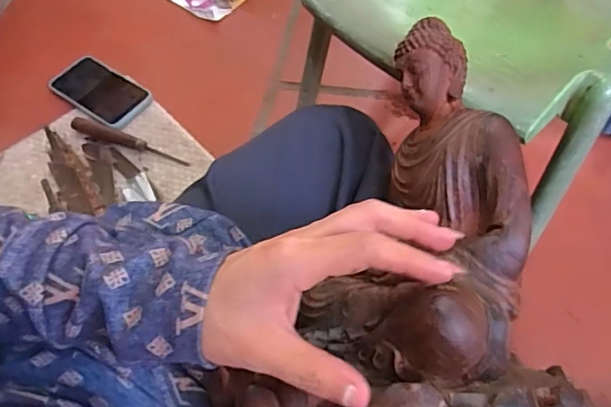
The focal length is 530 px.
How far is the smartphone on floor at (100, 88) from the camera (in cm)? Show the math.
Opposite edges: (62, 71), (139, 115)
Physical size ≈ 13.1 cm
Size in the image = √((139 − 62)² + (115 − 71)²) = 89 px
Depth = focal length × physical size / size in the image = 530 × 13.1 / 89 = 78.0 cm
